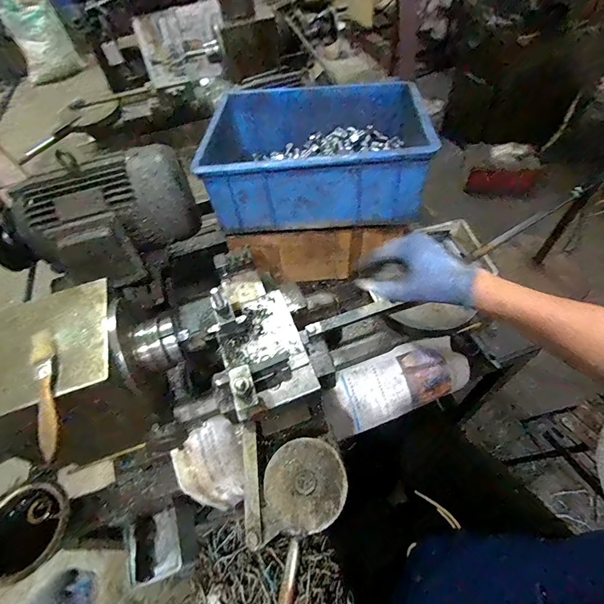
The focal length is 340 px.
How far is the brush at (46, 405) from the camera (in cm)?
36.8
